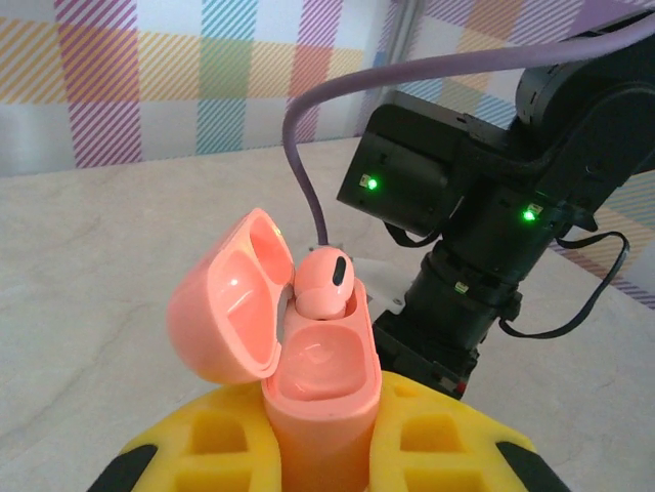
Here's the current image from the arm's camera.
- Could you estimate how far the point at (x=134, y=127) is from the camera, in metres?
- around 0.559 metres
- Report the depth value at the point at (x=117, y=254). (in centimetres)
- around 40.6 centimetres
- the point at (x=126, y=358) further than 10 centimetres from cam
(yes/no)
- yes
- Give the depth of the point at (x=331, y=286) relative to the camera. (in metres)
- around 0.093 metres
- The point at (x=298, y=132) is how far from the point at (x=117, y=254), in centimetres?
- around 46.9 centimetres
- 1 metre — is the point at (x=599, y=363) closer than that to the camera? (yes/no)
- yes
